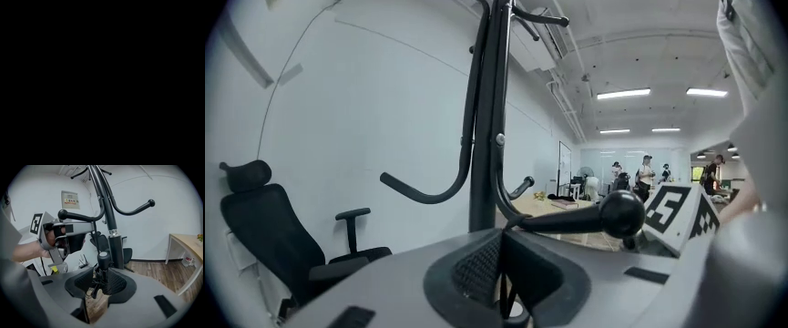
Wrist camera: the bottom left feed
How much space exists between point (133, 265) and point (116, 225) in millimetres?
1348

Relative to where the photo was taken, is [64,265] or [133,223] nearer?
[64,265]

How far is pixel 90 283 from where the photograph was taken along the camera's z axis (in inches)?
3.34

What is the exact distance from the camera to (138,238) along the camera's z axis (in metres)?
0.933

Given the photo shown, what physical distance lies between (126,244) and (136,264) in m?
0.605

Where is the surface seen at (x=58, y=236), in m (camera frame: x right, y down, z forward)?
(-0.101, -0.021, 0.089)

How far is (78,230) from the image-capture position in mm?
97

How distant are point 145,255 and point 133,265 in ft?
1.291

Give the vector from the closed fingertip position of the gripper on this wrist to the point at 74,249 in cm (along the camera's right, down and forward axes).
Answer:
(-7.7, -3.9, 3.1)

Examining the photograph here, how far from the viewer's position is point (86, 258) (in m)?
1.218

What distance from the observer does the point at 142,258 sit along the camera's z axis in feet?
3.345

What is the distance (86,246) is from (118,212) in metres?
1.194

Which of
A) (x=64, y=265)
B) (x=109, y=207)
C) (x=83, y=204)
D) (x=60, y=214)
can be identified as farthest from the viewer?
(x=83, y=204)

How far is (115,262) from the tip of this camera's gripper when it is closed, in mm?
84

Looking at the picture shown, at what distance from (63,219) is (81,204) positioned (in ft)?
4.733

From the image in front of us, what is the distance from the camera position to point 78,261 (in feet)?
3.526

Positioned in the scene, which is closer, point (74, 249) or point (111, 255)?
point (74, 249)

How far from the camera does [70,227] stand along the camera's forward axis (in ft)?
0.290

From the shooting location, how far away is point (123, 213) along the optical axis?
0.383 feet

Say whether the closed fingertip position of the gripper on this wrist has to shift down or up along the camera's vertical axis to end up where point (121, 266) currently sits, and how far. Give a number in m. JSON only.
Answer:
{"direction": "down", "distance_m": 0.032}

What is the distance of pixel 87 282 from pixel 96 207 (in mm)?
1624

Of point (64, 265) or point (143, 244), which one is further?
point (143, 244)

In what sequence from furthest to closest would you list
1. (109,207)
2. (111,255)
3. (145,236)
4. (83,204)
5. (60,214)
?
(83,204)
(145,236)
(111,255)
(109,207)
(60,214)

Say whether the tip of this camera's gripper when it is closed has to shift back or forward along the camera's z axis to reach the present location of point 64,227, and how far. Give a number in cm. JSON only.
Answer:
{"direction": "back", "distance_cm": 1.9}

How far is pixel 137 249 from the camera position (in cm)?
101.7

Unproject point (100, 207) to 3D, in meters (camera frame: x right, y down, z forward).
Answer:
(-0.003, -0.113, 0.122)

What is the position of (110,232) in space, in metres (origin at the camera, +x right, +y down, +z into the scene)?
(0.027, -0.040, 0.148)
